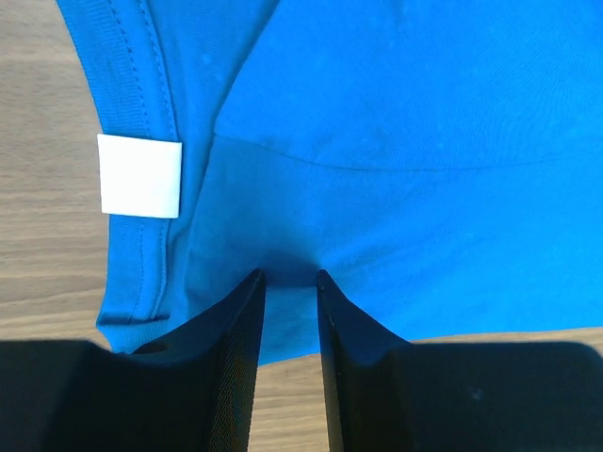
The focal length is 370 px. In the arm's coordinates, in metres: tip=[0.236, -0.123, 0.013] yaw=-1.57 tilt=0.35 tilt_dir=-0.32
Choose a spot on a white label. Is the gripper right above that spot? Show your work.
White label: at (138, 169)
Where the gripper would land: (288, 276)
Gap right in the image ≈ -0.048 m
Gap up in the image ≈ 0.049 m
Image right, in the arm's axes = (cos(yaw), sin(yaw)) = (cos(-1.57), sin(-1.57)) = (0.001, -1.000)
Image up, in the arm's axes = (-sin(yaw), cos(yaw)) = (1.000, 0.001)
Move = gap right * image right + gap up * image up = -0.048 * (0.001, -1.000) + 0.049 * (1.000, 0.001) = (0.049, 0.048) m
New position = tip + move = (0.236, -0.123) + (0.049, 0.048) = (0.285, -0.075) m
Length of the move = sqrt(0.049^2 + 0.048^2) = 0.069 m
Lined up (within 0.02 m)? 0.069 >= 0.02, so no
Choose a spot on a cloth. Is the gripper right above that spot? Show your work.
Cloth: at (407, 148)
Where the gripper would land: (288, 276)
Gap right in the image ≈ 0.042 m
Gap up in the image ≈ 0.052 m
Image right, in the arm's axes = (cos(yaw), sin(yaw)) = (cos(-1.57), sin(-1.57)) = (0.001, -1.000)
Image up, in the arm's axes = (-sin(yaw), cos(yaw)) = (1.000, 0.001)
Move = gap right * image right + gap up * image up = 0.042 * (0.001, -1.000) + 0.052 * (1.000, 0.001) = (0.052, -0.042) m
New position = tip + move = (0.236, -0.123) + (0.052, -0.042) = (0.288, -0.165) m
Length of the move = sqrt(0.052^2 + (-0.042)^2) = 0.067 m
Lined up (within 0.02 m)? 0.067 >= 0.02, so no
